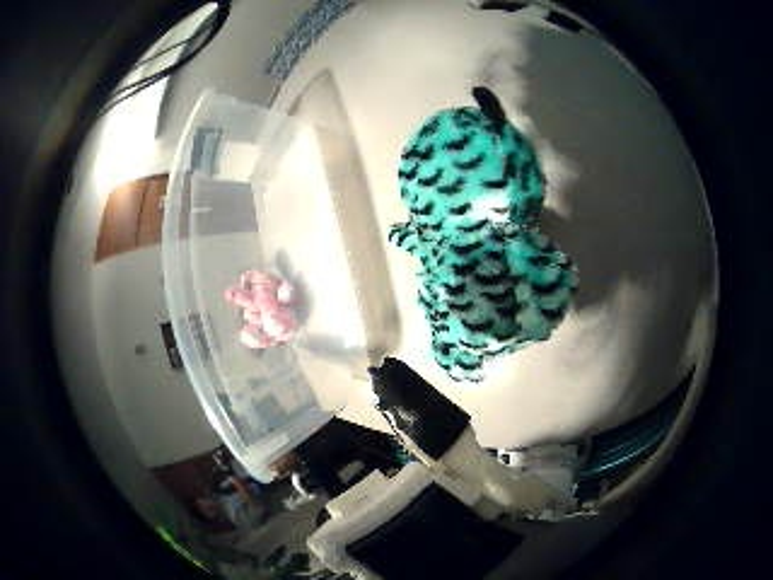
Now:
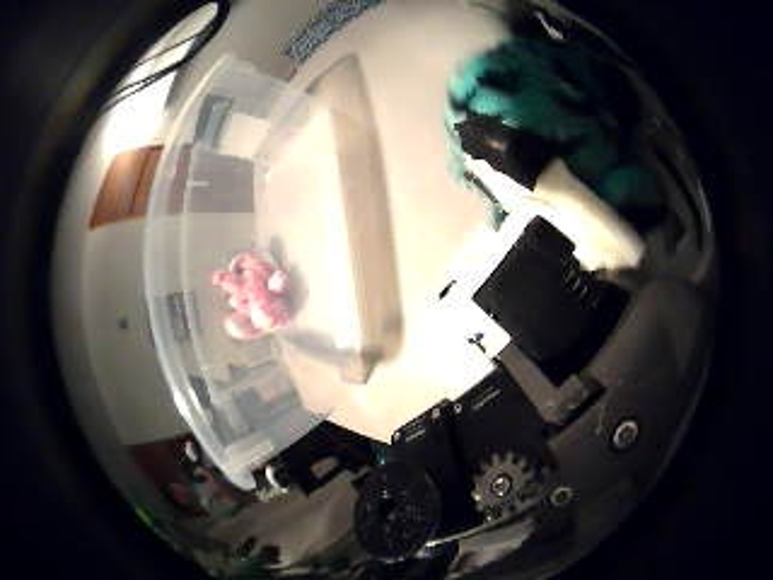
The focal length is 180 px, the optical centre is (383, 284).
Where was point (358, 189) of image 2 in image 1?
[348, 199]
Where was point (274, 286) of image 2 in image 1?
[282, 296]
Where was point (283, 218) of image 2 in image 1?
[283, 235]
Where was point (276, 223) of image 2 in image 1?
[279, 238]
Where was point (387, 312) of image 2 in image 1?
[385, 310]
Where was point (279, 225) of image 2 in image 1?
[281, 240]
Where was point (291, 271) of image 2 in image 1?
[297, 281]
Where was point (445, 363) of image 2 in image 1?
hidden
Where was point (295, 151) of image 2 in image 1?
[286, 171]
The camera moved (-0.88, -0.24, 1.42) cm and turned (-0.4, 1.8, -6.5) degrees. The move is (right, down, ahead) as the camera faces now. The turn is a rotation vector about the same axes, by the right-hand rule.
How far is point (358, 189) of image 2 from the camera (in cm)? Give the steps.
Match in image 1: (348, 199)
Lens distortion: too large to triangulate
Depth ≈ 18.3 cm
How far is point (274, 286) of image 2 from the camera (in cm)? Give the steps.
Match in image 1: (282, 296)
Lens distortion: too large to triangulate
Depth ≈ 13.0 cm
